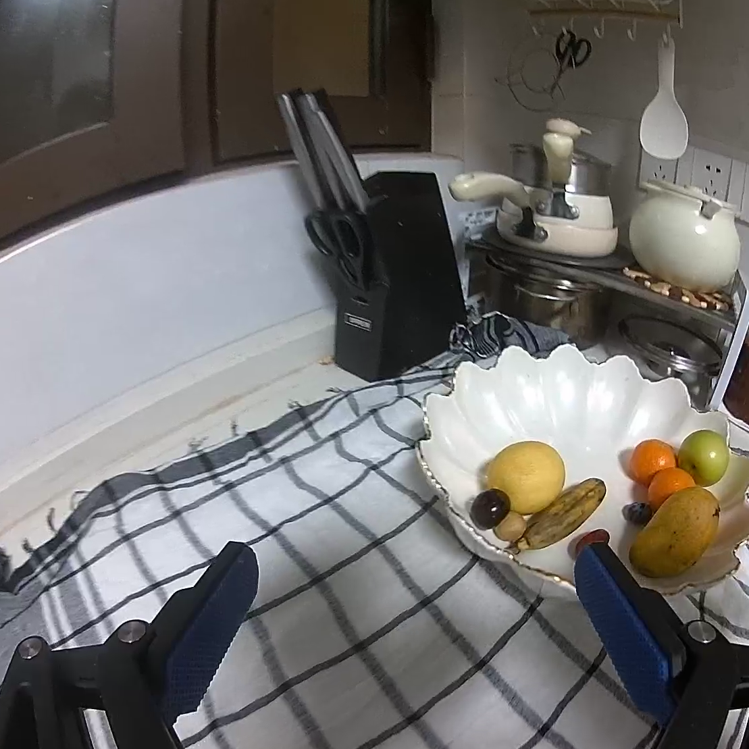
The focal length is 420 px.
Prompt: For grasp planning, which is the physically smaller object: the cream kettle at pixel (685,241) or the yellow round fruit at pixel (527,470)?
Response: yellow round fruit

Prompt: To get to the mango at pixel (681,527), what vertical direction in the photo does the cream kettle need to move in?
Response: down

Prompt: Which horizontal direction must the mango itself travel to be centred in the picture?
Response: left

